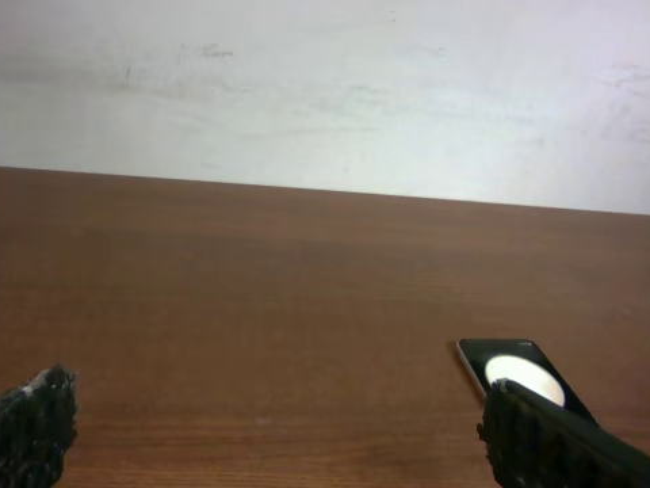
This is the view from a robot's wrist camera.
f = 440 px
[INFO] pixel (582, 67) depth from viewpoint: 593 mm
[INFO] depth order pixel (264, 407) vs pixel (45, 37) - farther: Pixel (45, 37)
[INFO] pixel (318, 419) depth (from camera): 297 mm
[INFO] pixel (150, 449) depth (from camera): 257 mm
